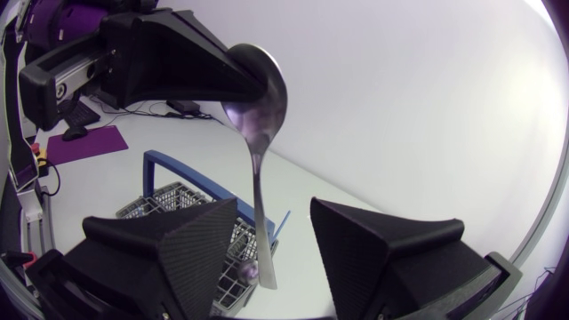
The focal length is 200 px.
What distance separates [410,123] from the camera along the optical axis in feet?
1.961

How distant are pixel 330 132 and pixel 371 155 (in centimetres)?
18.3

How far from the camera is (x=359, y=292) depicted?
2.20 inches

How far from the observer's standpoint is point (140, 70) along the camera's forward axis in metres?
0.083

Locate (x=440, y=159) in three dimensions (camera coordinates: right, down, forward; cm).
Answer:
(58.6, 3.4, 54.7)

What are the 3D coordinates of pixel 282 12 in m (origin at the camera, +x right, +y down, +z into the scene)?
(0.027, -0.633, 0.779)

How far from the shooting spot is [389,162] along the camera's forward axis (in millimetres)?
661

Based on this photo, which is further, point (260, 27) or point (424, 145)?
point (260, 27)

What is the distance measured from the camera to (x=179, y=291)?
54 mm

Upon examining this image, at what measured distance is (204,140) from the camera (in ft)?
2.733

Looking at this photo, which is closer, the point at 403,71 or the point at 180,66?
the point at 180,66

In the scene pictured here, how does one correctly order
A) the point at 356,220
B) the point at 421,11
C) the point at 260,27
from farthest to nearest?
1. the point at 260,27
2. the point at 421,11
3. the point at 356,220

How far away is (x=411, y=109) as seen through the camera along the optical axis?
58.8cm

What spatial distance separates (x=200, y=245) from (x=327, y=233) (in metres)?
0.059

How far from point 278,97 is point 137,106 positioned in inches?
48.21

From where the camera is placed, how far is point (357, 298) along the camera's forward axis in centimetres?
5.6

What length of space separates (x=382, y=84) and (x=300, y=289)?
67.9 centimetres
